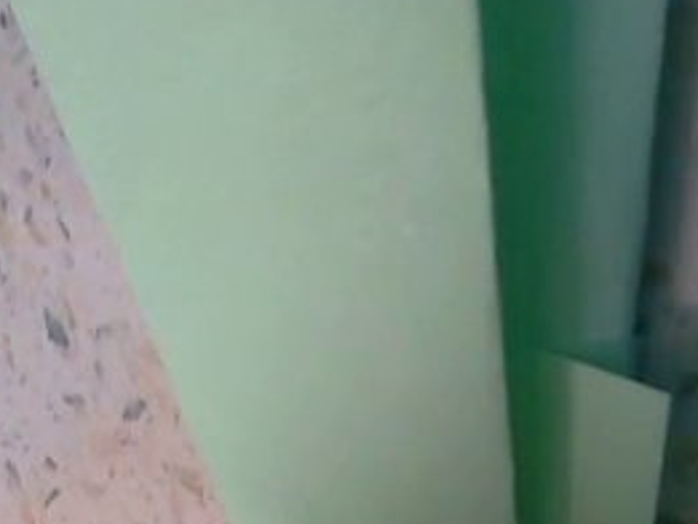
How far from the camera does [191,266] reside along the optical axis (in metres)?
0.085

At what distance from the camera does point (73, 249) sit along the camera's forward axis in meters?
0.100

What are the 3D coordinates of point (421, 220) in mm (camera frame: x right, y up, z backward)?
(5, 3, -71)

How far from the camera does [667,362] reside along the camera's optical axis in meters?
0.066

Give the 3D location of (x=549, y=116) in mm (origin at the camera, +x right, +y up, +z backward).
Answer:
(12, 9, -65)

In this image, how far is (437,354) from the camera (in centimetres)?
7.2

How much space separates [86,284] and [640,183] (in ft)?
0.183

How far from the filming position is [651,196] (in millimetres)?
66

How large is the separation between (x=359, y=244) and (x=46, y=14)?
0.118 feet

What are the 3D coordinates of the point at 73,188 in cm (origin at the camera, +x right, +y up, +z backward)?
(-2.6, 0.7, -9.9)

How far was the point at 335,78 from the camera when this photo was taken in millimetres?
73

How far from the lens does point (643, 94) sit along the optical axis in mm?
63

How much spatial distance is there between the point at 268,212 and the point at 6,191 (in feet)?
0.129

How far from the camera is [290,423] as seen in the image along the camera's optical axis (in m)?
0.082

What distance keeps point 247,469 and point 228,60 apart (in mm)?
32

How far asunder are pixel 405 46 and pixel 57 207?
4.6 centimetres

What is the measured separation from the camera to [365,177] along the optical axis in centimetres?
7.3
